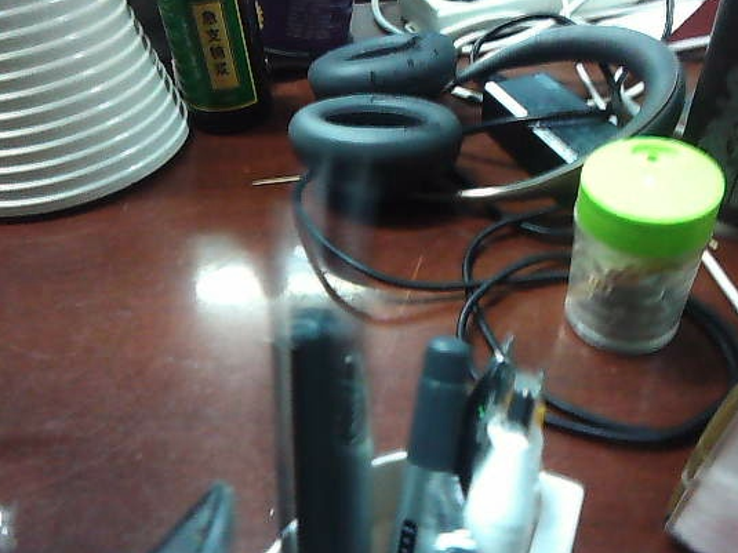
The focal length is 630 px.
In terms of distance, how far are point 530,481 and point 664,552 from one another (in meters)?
0.14

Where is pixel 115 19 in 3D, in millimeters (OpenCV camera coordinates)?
(-151, -153, 374)

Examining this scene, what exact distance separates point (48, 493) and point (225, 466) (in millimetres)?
67

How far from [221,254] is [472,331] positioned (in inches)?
5.73

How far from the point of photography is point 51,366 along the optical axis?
0.29m

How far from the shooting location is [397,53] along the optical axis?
0.39 m

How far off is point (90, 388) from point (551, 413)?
19.9 cm

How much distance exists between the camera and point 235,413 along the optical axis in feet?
0.88

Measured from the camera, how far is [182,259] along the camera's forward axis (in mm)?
345

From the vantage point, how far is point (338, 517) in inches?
4.11

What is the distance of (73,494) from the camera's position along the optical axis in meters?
0.24

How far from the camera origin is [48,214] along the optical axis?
1.268 feet

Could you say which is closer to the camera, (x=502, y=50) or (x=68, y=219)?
(x=68, y=219)

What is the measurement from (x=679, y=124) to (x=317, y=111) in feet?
0.66

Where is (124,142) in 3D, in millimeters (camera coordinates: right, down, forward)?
(-149, -82, 385)

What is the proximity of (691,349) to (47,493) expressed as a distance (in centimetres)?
26.9

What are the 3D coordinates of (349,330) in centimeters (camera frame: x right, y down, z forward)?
(-0.9, 2.5, 29.7)

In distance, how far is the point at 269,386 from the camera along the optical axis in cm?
27.6

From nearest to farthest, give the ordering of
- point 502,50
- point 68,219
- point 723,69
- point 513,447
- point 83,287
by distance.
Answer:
point 513,447
point 723,69
point 83,287
point 68,219
point 502,50

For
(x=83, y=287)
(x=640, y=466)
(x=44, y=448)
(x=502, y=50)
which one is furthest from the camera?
(x=502, y=50)

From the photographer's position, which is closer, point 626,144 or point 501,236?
point 626,144

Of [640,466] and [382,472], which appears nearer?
[382,472]

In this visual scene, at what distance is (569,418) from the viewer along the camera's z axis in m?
0.25
